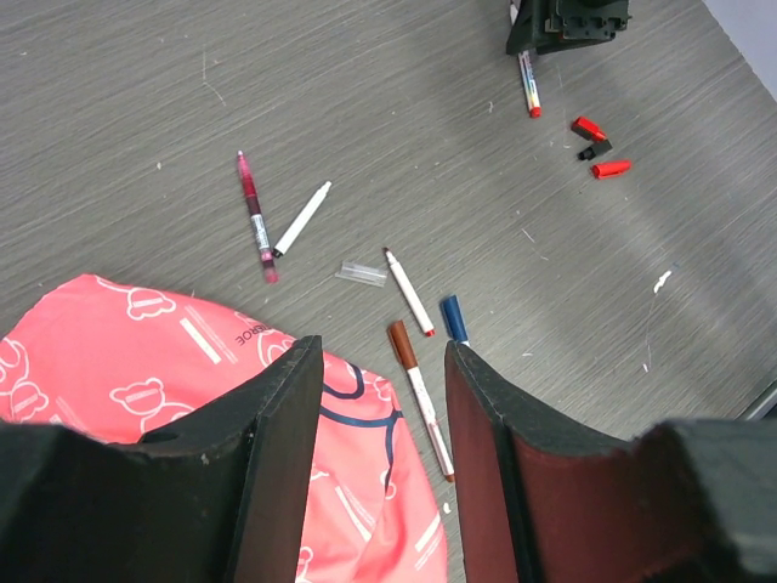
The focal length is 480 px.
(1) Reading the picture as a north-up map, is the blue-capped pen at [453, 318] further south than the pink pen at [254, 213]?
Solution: yes
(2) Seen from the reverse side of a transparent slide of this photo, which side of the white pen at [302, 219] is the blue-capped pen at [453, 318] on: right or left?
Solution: left
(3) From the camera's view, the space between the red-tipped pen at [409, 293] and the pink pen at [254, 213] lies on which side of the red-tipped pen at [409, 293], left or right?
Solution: left
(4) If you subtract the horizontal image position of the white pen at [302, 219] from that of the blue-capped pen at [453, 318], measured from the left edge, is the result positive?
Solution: yes
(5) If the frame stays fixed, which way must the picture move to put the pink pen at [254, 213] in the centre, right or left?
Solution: right
